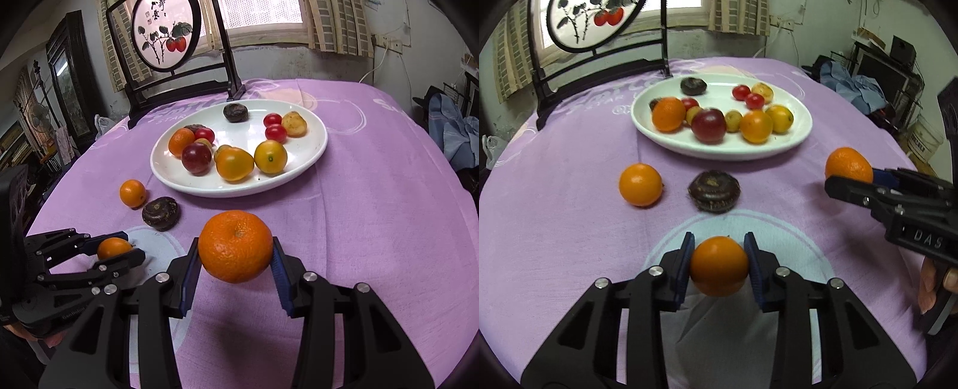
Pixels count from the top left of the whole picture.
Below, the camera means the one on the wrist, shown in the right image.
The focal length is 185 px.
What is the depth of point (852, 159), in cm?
11.6
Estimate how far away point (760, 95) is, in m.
0.258
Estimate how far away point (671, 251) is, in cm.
9.6
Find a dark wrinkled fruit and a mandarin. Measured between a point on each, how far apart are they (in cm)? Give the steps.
Dark wrinkled fruit: pixel (714, 195), depth: about 14.3 cm
Mandarin: pixel (849, 165), depth: about 11.6 cm
Difference in the image plane: about 10.7 cm
Depth difference = 14.3 - 11.6 = 2.7 cm
Distance = sqrt(difference in the image plane^2 + depth difference^2) = sqrt(10.7^2 + 2.7^2) = 11.0 cm
